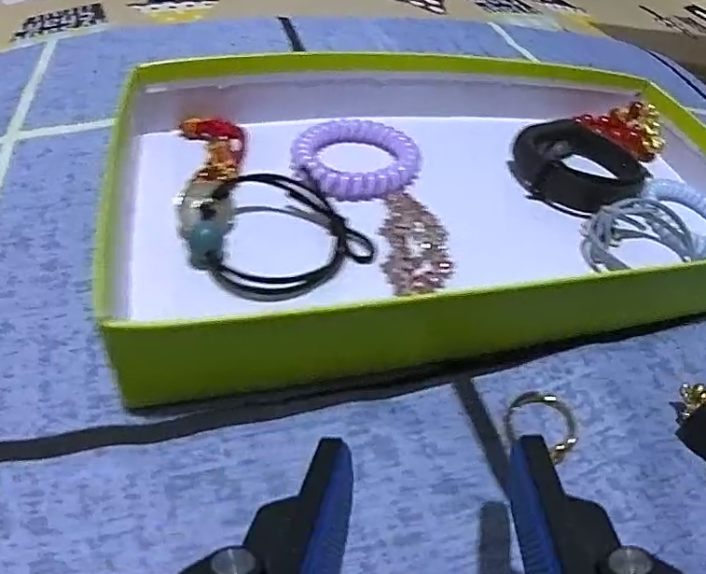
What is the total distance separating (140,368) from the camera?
135mm

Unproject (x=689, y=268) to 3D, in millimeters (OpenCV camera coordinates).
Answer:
(110, -7, 165)

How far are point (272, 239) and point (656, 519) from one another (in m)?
0.152

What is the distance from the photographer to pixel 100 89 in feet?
0.891

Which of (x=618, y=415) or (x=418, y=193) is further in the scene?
(x=418, y=193)

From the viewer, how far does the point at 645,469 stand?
145 mm

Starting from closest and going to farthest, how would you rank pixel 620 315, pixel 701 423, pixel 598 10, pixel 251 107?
pixel 701 423, pixel 620 315, pixel 251 107, pixel 598 10

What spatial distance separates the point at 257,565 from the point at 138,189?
172 mm

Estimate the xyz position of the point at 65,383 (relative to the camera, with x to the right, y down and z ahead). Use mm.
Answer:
(-83, 27, 149)

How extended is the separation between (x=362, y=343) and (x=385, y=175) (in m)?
0.092

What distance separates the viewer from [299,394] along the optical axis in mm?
155

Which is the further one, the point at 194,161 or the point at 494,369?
the point at 194,161

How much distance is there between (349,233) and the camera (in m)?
0.200

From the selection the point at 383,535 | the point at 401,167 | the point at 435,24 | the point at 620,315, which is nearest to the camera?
the point at 383,535

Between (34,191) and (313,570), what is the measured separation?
0.197 meters

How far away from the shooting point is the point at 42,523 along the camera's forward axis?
0.390ft

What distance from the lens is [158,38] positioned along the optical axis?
31.9 centimetres

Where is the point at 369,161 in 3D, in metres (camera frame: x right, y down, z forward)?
(0.006, -0.053, 0.239)

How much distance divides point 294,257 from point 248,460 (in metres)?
0.075

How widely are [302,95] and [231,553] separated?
21.6 cm

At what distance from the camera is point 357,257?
0.193 metres

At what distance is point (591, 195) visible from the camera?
221 mm

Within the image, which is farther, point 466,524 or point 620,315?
point 620,315
